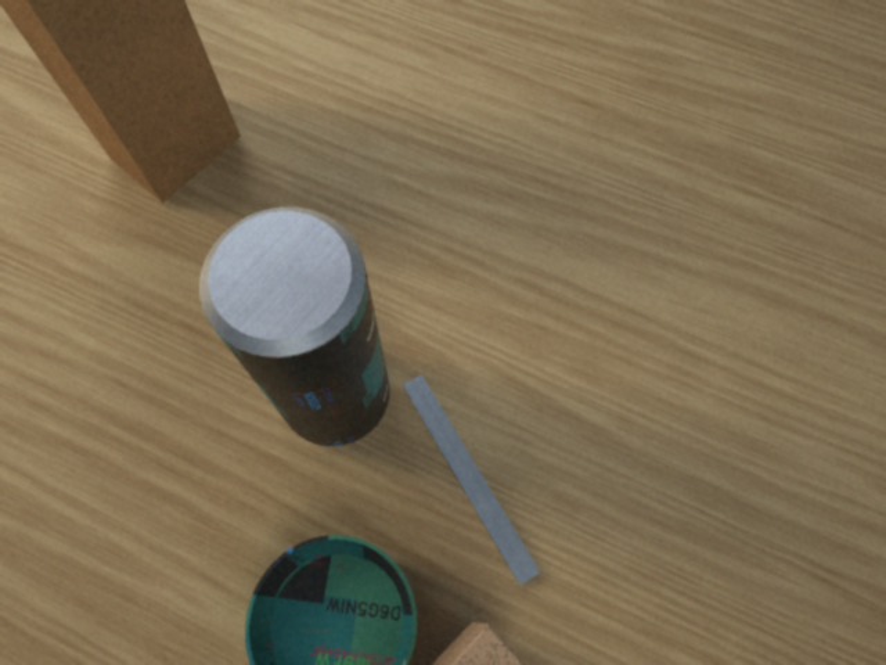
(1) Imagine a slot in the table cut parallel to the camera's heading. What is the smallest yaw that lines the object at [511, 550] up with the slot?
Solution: 31 deg
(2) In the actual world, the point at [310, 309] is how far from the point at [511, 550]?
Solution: 16.1 cm
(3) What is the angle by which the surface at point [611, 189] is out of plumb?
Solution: 90 deg
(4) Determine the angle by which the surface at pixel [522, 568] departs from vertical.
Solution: 89 deg
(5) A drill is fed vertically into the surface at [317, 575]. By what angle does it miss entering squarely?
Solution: 0 deg
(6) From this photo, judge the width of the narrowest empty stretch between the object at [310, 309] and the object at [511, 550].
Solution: 0.6 cm
